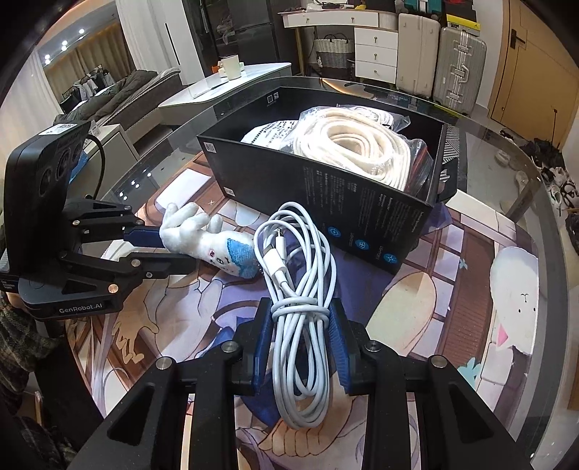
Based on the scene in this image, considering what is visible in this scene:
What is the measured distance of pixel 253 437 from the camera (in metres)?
0.10

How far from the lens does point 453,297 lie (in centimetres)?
13.5

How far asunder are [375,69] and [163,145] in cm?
174.2

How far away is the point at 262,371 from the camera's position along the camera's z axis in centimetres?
7.7

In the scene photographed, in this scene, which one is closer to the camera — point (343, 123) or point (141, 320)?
point (343, 123)

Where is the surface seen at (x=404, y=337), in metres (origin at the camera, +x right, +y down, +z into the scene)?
(0.069, 0.058, 0.127)

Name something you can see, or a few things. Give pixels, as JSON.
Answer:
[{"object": "cable", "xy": [296, 275]}, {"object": "glass table", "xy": [506, 152]}]

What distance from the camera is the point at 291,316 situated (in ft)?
0.34

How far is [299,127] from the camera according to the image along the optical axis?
14.0 cm

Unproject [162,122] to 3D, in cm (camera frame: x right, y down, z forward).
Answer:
(-110.6, -102.4, 130.5)

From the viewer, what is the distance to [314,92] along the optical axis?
0.18 meters

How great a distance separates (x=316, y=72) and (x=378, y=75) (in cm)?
74.1

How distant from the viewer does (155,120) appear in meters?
1.24

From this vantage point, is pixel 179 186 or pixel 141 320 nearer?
pixel 141 320

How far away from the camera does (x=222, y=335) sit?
140mm

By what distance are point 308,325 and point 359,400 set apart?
6.4 cm

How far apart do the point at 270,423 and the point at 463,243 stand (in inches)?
8.01

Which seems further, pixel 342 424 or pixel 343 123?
pixel 343 123
